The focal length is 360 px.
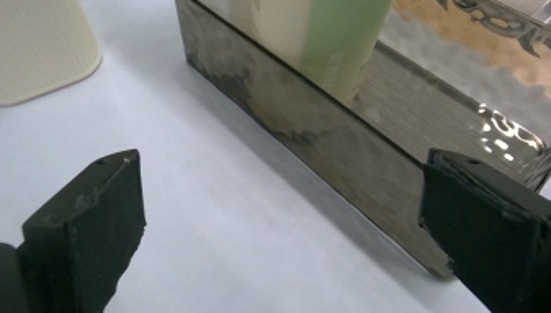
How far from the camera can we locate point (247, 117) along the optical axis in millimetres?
274

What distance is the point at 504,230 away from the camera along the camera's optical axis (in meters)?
0.072

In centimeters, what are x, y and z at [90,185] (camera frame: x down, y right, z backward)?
(0.6, -3.9, -7.3)

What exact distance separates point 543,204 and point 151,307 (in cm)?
19.4

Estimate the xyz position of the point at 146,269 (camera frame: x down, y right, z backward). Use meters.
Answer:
(0.068, -0.078, -0.211)

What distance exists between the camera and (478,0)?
0.255 metres

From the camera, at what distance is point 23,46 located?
0.769 feet

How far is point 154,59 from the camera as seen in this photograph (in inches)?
11.78

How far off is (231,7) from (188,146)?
0.331 feet

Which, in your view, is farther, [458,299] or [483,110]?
[483,110]

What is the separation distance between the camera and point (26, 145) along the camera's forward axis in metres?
0.248

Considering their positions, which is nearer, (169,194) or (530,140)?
(169,194)

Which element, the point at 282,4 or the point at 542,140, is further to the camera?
the point at 542,140

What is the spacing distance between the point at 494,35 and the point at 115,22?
1.035ft

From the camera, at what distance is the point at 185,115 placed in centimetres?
27.1

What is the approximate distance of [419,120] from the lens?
28.6cm

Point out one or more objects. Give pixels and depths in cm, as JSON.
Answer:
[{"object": "basket", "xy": [331, 143], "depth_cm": 21.4}, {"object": "green bottle", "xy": [350, 17], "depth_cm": 17.6}, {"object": "cream bottle", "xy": [4, 25], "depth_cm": 21.7}]

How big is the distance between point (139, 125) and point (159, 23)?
11.8cm
